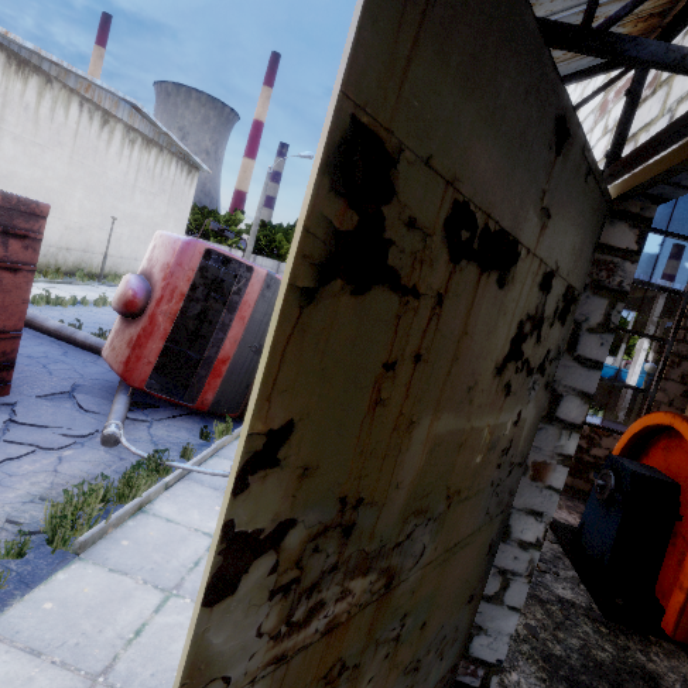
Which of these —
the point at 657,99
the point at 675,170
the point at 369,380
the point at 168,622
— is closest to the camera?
the point at 369,380

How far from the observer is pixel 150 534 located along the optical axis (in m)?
5.06

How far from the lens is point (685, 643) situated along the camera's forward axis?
486 centimetres

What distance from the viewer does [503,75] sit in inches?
58.4

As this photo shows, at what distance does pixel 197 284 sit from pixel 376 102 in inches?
377

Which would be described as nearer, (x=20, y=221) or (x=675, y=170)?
(x=675, y=170)

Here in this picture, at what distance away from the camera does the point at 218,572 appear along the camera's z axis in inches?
45.0

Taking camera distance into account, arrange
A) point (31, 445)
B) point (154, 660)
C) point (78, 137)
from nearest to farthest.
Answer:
point (154, 660) < point (31, 445) < point (78, 137)

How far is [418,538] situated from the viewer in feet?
6.95

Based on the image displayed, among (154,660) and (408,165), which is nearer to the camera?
(408,165)

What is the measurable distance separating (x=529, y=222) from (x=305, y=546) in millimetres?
1640

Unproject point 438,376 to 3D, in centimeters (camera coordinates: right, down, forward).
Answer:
(37, 12, 178)

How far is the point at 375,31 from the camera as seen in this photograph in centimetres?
100

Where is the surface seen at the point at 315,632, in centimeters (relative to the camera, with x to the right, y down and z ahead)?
(-10, 100, 162)

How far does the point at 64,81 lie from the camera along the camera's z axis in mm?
18304

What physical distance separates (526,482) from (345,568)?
7.15 feet

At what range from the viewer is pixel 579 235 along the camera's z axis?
272 cm

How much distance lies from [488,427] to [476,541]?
946 mm

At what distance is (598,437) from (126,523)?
28.4ft

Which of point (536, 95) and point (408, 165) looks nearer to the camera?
point (408, 165)

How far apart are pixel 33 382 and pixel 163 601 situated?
5686 mm

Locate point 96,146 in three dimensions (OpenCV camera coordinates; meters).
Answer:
(-11.50, -9.25, 20.97)

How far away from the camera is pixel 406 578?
7.02 feet
